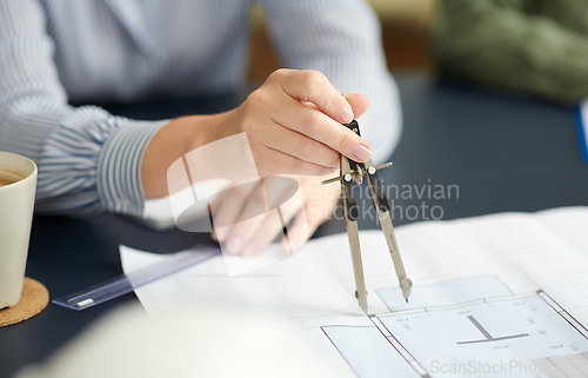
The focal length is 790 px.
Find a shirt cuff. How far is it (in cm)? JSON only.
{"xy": [124, 166], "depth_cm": 74.2}
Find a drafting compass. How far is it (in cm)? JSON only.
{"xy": [353, 217], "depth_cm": 59.5}
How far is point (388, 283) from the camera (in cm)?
64.7
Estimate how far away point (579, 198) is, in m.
0.786
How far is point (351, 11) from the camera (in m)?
0.998
